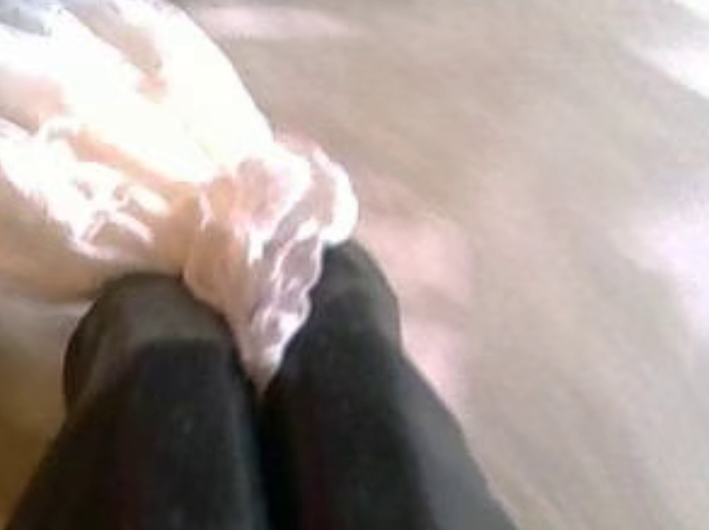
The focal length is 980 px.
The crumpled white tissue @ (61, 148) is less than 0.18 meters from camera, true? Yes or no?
Yes.
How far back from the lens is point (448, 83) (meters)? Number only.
0.117
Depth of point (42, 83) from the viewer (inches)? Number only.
3.8
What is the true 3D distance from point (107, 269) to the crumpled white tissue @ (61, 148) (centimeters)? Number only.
1.3
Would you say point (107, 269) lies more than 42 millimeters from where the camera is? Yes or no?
Yes.
